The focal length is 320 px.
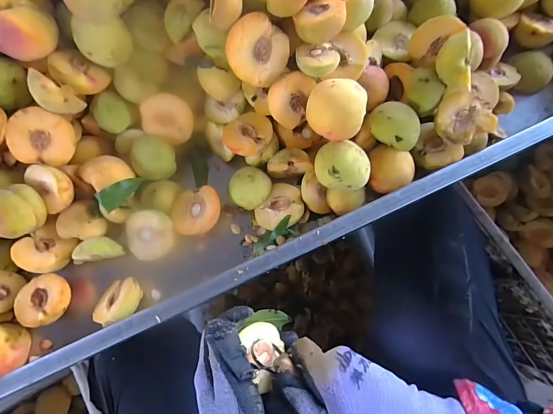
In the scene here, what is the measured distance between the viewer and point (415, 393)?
275mm

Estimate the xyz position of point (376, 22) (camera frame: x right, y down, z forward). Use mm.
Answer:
(142, -262, 452)

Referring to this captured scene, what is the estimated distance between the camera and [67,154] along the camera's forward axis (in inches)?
16.32

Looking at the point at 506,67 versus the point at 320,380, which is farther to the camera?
the point at 506,67

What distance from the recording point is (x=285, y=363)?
0.294 meters

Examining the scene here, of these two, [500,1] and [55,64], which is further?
[500,1]

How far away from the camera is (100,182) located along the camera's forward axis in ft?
1.357

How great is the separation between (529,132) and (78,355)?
0.612m

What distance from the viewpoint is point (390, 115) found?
39.0cm

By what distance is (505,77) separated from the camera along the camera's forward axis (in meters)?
0.453

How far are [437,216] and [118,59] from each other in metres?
0.450

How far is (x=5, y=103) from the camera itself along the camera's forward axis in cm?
39.1

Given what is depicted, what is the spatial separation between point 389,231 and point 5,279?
54.0cm

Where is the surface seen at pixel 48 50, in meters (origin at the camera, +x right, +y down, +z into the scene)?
(-0.273, -0.187, 0.382)

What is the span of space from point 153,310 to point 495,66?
566 millimetres

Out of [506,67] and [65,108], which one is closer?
[65,108]

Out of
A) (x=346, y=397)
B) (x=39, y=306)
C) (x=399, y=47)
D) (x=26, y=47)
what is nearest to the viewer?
(x=346, y=397)

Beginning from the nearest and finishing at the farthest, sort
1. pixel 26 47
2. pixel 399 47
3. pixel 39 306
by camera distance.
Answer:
pixel 26 47, pixel 39 306, pixel 399 47

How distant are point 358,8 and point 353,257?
432 mm

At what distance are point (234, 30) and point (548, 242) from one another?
2.323ft

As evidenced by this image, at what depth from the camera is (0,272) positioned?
1.401 ft

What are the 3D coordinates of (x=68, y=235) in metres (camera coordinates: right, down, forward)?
(-0.272, 0.037, 0.423)

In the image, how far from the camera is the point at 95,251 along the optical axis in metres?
0.402
